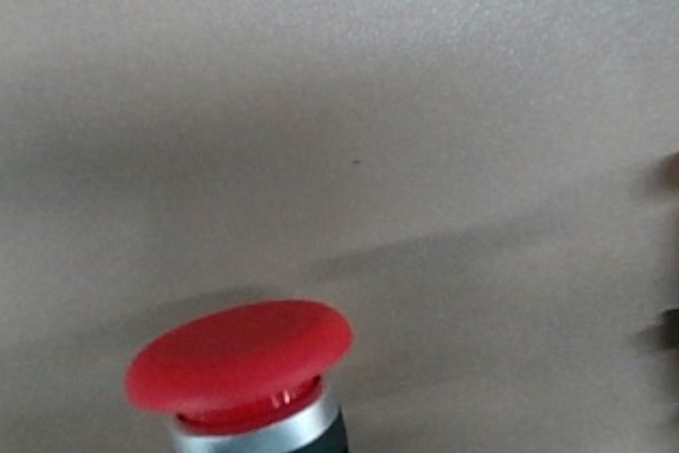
how wide the red cap is? Give it in centimetres.
3.9 centimetres
